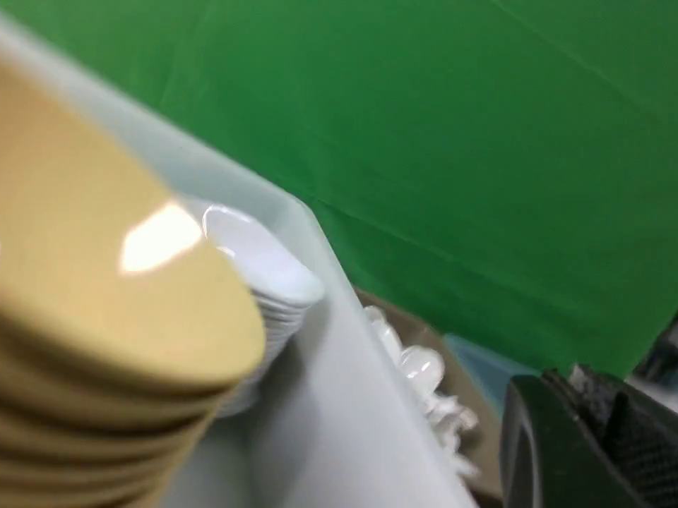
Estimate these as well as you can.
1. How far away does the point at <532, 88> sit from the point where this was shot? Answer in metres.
It's roughly 0.689 m from the lens.
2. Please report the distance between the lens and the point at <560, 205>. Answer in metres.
The point at <560, 205> sits about 0.761 m away.
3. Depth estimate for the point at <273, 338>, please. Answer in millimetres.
453 mm, roughly.
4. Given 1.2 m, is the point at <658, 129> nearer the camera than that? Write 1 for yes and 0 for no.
1
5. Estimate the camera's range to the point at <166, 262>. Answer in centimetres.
About 33.9 cm from the camera.
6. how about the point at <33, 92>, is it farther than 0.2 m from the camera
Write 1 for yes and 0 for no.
1
